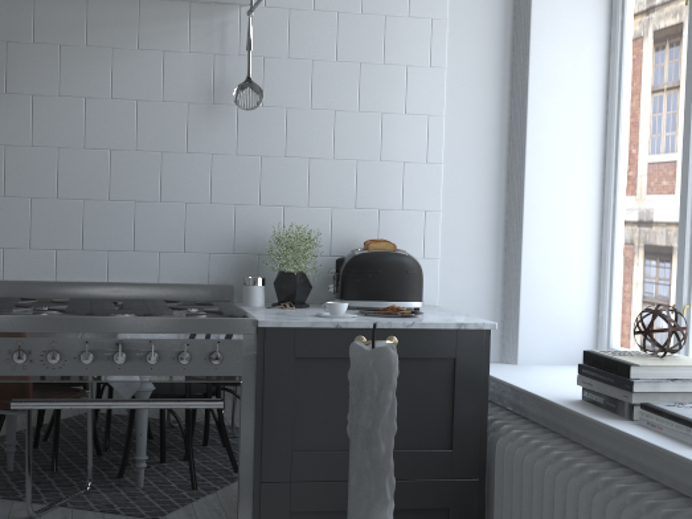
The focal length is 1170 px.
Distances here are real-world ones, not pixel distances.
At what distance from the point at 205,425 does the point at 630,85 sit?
6.20ft

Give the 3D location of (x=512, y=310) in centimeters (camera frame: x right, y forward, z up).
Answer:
(59, 415, -18)

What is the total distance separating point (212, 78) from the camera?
12.9 feet

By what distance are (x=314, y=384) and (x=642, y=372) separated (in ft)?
3.12

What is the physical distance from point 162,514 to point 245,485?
9.9 inches

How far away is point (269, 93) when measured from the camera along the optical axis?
13.1 ft

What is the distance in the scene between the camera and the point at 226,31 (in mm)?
3942

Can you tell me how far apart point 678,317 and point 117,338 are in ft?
5.58

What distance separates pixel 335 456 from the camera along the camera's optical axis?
136 inches

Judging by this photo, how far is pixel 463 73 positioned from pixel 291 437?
58.4 inches

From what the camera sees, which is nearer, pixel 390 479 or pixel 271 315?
pixel 390 479

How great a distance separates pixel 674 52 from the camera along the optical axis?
12.4 ft

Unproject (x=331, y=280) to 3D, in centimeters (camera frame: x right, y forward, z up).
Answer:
(-5, 406, -7)

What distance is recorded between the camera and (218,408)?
3377mm

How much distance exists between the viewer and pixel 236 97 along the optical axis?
3.88m

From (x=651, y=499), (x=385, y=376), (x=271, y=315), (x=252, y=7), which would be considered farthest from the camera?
(x=252, y=7)

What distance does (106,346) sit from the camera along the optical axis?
3.31m

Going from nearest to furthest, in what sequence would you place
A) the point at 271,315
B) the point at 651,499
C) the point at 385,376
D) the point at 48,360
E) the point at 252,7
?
the point at 385,376
the point at 651,499
the point at 48,360
the point at 271,315
the point at 252,7

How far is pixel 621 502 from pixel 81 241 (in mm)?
1988

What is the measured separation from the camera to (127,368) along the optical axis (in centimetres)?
332

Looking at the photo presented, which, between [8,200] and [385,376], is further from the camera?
[8,200]

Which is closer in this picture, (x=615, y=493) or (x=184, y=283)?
(x=615, y=493)

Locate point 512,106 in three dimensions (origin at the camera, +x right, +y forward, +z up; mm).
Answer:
(591, 4166, 541)
